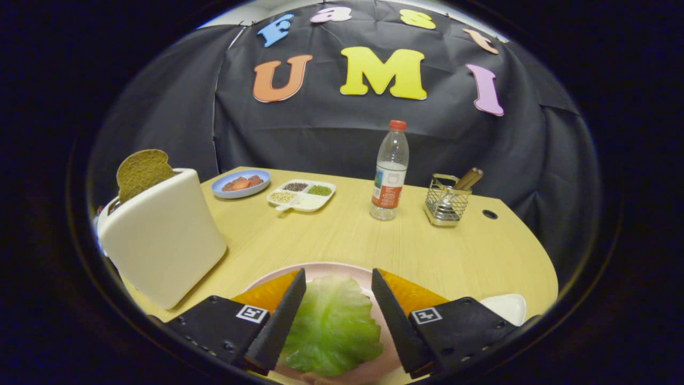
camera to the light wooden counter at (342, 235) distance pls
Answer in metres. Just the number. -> 0.321
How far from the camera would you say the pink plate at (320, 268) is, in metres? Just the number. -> 0.207
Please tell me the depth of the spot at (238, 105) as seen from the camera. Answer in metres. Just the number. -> 0.641
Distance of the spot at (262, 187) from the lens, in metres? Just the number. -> 0.473
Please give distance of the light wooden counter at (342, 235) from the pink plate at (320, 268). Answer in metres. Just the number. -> 0.119
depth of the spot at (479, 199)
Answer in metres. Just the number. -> 0.514
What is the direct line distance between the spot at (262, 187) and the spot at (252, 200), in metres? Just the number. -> 0.064
